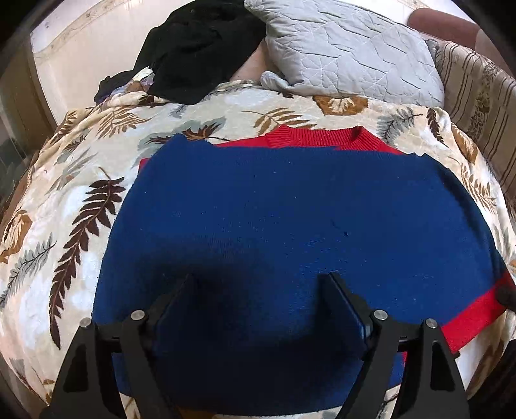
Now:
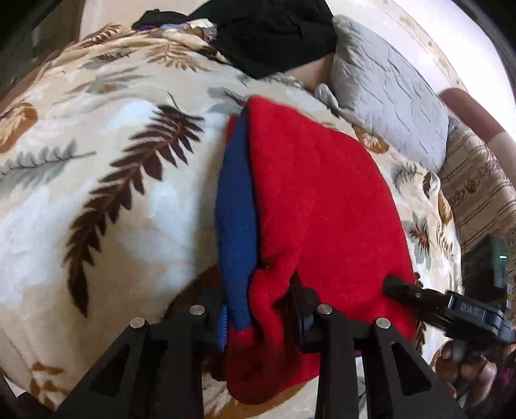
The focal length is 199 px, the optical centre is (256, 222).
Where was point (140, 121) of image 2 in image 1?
[77, 206]
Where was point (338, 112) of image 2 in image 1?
[290, 92]
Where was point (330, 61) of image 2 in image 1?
[265, 45]
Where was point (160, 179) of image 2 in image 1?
[87, 250]
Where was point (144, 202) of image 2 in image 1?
[80, 270]
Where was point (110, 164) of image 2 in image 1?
[64, 247]
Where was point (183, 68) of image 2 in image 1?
[124, 130]
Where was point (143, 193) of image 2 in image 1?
[79, 264]
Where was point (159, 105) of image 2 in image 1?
[91, 184]
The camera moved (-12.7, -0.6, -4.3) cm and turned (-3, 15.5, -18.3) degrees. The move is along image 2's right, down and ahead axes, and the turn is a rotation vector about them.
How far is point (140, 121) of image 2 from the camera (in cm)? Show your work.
Match in image 1: (77, 206)
Lens distortion: too large to triangulate
Estimated depth ≈ 14.4 cm
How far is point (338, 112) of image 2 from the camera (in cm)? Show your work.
Match in image 1: (290, 92)
Lens distortion: too large to triangulate
Estimated depth ≈ 37.7 cm
